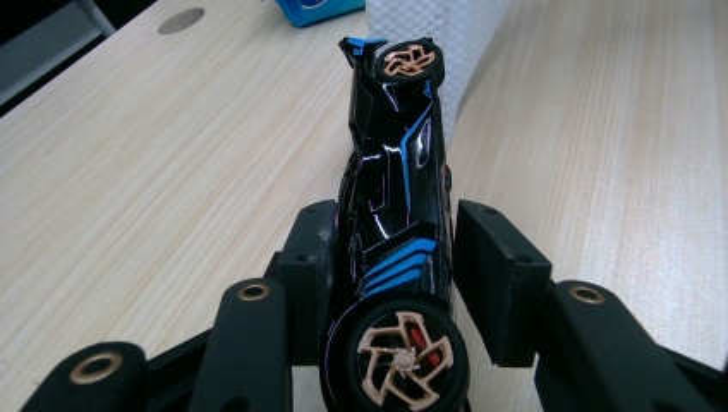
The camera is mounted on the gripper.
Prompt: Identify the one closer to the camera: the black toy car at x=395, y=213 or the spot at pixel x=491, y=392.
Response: When the black toy car at x=395, y=213 and the spot at pixel x=491, y=392 are compared by distance to the camera, the closer is the black toy car at x=395, y=213.

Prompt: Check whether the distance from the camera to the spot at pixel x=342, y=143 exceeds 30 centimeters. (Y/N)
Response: N

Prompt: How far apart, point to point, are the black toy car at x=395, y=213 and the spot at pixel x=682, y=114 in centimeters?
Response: The real-world distance between the black toy car at x=395, y=213 and the spot at pixel x=682, y=114 is approximately 15.9 centimeters.

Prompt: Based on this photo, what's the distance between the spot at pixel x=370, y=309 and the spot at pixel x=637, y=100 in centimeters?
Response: The segment joining the spot at pixel x=370, y=309 and the spot at pixel x=637, y=100 has a length of 17.3 centimeters.

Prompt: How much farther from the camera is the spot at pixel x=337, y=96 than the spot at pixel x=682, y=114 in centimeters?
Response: The range offset of the spot at pixel x=337, y=96 beyond the spot at pixel x=682, y=114 is 6.5 centimeters.

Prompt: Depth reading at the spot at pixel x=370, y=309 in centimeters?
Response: The spot at pixel x=370, y=309 is at a depth of 7.5 centimeters.

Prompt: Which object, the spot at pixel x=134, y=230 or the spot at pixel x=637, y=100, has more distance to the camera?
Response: In this photo, of the spot at pixel x=134, y=230 and the spot at pixel x=637, y=100, the more distant one is the spot at pixel x=134, y=230.

